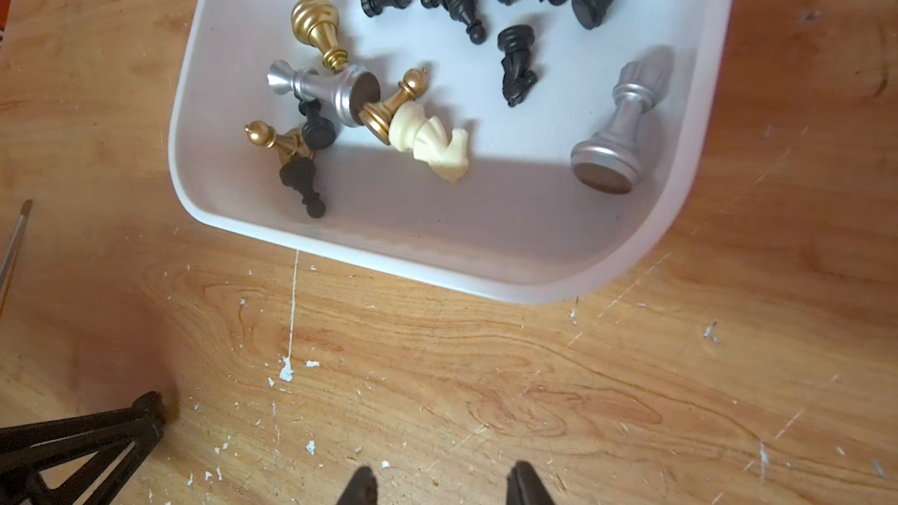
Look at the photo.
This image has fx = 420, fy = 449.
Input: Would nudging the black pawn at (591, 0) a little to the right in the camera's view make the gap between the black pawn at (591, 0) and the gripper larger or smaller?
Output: larger
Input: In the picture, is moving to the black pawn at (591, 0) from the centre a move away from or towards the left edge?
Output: away from
